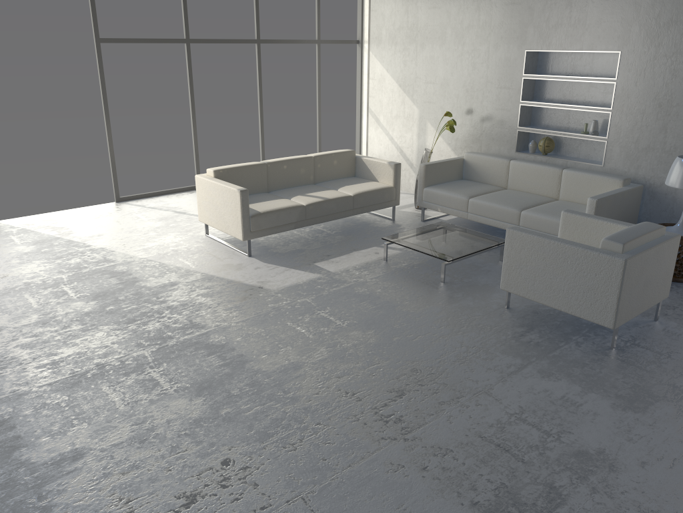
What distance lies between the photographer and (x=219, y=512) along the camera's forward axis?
231cm

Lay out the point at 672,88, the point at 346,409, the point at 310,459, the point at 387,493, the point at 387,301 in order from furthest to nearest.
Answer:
the point at 672,88
the point at 387,301
the point at 346,409
the point at 310,459
the point at 387,493

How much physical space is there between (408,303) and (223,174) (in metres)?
2.22

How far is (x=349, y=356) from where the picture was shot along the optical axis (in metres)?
3.47

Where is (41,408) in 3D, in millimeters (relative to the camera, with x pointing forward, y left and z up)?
(2968, 1505, -762)

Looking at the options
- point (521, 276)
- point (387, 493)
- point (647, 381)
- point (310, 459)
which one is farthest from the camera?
point (521, 276)

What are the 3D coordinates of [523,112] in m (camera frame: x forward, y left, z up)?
(5.93, -1.83, 1.44)

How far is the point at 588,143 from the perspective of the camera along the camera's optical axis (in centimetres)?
564

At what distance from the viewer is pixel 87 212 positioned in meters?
6.37

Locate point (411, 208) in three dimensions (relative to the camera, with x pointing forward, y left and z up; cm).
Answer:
(660, -78, 54)

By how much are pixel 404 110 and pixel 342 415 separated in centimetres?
490

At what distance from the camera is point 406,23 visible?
6.75 metres

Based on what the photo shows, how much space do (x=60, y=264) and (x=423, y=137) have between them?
162 inches

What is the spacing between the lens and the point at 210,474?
2.52 metres

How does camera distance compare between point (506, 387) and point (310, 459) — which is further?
point (506, 387)

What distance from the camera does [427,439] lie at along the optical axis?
2744 millimetres

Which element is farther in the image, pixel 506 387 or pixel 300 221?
pixel 300 221

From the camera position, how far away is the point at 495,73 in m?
6.00

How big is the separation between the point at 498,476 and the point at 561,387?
86 centimetres

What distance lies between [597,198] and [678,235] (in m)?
0.95

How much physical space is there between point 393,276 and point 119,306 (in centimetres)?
204

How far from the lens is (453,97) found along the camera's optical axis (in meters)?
6.47
